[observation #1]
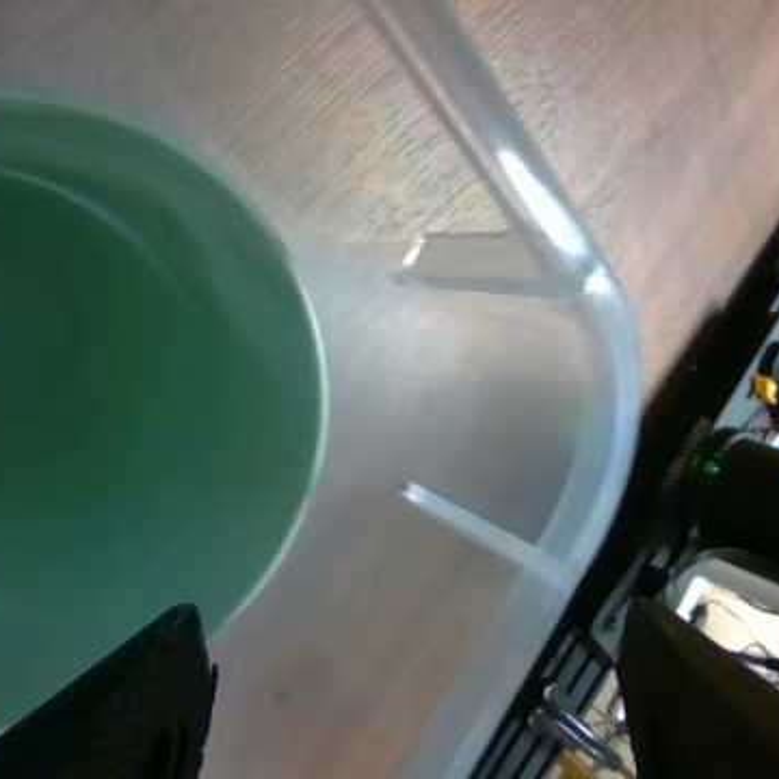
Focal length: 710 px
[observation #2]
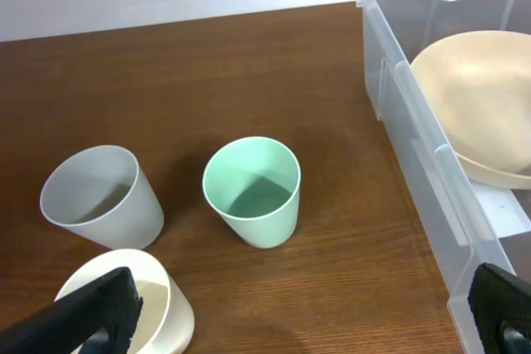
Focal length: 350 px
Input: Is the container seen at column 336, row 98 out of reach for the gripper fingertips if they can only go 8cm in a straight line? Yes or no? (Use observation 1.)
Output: yes
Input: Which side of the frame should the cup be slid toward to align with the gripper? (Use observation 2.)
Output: right
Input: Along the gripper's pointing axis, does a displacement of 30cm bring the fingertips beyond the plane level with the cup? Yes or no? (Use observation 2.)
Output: yes
